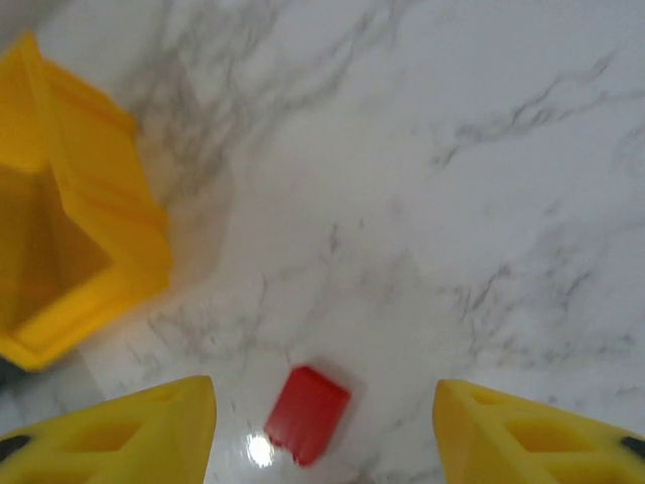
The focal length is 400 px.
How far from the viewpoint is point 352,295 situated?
219 mm

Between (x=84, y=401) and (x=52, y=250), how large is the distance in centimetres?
11.9

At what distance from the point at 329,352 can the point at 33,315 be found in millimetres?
207

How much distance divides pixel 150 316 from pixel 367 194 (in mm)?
168

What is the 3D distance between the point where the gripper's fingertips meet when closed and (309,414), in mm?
117

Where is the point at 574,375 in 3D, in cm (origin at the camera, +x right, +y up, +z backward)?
(11.2, -5.8, -17.4)

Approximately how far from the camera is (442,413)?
86mm

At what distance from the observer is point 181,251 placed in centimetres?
27.0

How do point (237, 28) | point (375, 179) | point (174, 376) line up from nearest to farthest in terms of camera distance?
point (375, 179) < point (174, 376) < point (237, 28)

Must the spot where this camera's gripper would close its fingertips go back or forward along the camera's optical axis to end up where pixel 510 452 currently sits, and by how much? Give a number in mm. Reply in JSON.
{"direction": "back", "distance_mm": 33}

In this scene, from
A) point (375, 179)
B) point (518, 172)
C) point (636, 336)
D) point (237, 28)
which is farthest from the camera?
point (237, 28)

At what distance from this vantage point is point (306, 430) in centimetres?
19.9

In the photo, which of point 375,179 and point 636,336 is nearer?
point 636,336

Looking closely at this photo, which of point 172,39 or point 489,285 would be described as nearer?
point 489,285

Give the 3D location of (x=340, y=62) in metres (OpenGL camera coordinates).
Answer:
(0.011, 0.116, -0.250)

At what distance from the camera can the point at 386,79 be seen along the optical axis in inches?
9.27

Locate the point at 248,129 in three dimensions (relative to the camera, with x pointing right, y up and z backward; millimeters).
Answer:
(-50, 78, -267)

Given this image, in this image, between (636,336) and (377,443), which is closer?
(636,336)

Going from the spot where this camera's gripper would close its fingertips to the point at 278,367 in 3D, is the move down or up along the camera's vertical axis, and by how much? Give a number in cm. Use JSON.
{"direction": "down", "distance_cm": 3.4}

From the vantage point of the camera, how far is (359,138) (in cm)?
23.5

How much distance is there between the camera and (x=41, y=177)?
12.99 inches

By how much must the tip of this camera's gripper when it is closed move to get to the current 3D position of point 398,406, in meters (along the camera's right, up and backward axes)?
(0.038, -0.045, -0.106)

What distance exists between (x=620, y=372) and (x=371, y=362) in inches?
4.32

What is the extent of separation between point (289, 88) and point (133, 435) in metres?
0.237

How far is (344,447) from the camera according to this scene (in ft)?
0.675

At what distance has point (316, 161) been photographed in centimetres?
24.3

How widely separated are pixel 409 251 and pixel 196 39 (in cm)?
23.4
